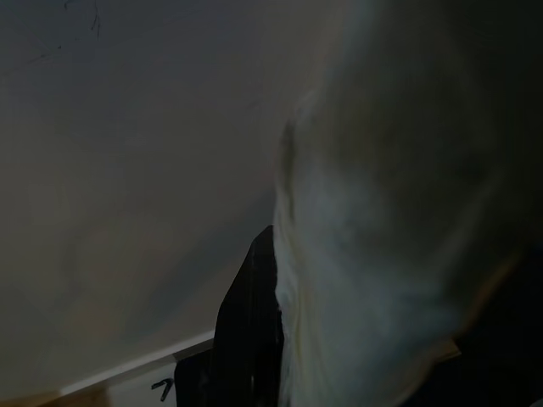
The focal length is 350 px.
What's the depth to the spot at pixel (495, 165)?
14.5 centimeters.
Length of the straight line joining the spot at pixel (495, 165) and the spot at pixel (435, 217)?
4.2 centimeters.
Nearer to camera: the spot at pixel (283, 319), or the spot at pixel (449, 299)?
The spot at pixel (283, 319).
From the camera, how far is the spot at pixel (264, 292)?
7.5 centimeters.
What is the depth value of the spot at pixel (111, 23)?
21.8 centimeters.
